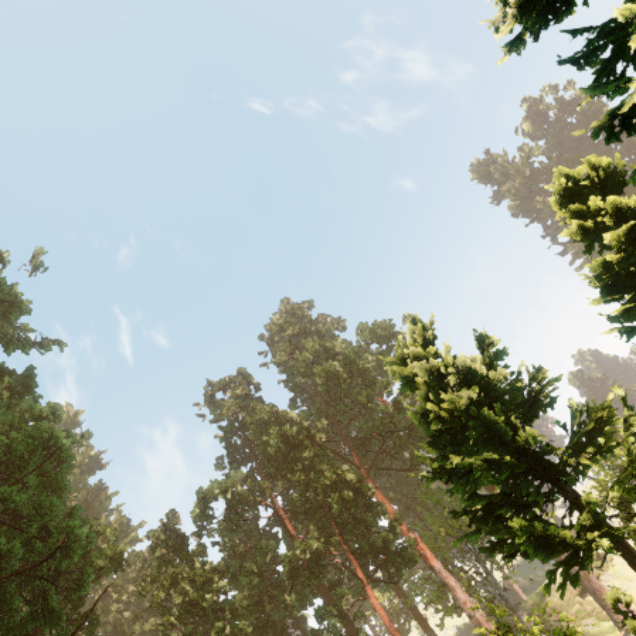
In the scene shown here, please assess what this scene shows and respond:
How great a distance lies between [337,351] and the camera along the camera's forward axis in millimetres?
44531

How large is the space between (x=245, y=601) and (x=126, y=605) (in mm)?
27170

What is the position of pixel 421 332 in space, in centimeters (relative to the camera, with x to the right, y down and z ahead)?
(325, 50, 1413)

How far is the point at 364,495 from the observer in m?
31.4

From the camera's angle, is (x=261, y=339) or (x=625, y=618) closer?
(x=625, y=618)

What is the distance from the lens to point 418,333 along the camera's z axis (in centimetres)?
1415

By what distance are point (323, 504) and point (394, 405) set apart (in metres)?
12.0

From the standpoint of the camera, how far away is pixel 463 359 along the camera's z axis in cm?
1194

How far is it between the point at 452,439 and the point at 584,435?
363cm

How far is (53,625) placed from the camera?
18060 mm

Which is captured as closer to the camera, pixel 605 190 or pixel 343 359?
pixel 605 190

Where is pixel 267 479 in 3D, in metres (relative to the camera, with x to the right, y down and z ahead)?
(-4.36, 14.09, 38.22)

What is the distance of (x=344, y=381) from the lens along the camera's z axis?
44823 millimetres

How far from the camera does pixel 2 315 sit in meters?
27.8

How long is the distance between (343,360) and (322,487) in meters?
14.7

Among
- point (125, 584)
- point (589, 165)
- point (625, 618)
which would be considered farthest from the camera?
point (125, 584)

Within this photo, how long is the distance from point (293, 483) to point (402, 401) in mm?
12277

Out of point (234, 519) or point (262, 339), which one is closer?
point (234, 519)

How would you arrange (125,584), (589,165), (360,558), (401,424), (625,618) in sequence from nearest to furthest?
(589,165), (625,618), (360,558), (401,424), (125,584)

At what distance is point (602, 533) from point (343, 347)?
3568cm

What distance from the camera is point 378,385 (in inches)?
1642

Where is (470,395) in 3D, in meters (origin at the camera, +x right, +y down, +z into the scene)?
(3.74, 1.94, 10.88)

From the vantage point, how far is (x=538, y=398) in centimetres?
1271
